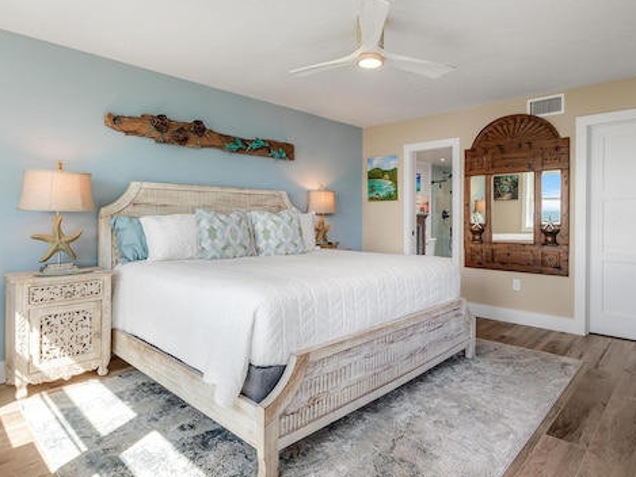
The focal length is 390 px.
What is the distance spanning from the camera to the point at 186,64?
340 centimetres

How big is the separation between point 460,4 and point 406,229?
328 cm

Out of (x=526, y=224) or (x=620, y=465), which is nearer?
(x=620, y=465)

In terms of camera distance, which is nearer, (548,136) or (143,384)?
(143,384)

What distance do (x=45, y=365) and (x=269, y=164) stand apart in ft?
8.93

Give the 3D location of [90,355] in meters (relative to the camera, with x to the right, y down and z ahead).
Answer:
(-1.57, 0.81, 2.92)

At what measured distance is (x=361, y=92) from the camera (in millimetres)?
3984

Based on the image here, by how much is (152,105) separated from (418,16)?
96.8 inches

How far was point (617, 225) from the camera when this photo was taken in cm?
357

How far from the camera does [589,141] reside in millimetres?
3642

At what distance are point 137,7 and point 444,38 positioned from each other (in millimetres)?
2028

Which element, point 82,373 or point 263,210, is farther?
point 263,210

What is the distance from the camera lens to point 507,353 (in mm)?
3278

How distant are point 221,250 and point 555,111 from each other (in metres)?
3.55

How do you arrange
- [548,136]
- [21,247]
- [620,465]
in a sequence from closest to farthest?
1. [620,465]
2. [21,247]
3. [548,136]

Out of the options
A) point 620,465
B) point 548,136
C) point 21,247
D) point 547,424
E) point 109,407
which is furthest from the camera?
point 548,136

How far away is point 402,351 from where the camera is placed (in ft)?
8.22

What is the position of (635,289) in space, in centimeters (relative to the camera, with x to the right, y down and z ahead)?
(302, 48, 350)

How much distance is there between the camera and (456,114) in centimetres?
460

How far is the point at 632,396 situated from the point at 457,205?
265 centimetres

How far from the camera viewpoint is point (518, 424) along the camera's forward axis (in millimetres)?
2174

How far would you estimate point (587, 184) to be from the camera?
3.67m

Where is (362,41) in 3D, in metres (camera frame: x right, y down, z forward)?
(0.26, -1.14, 2.18)
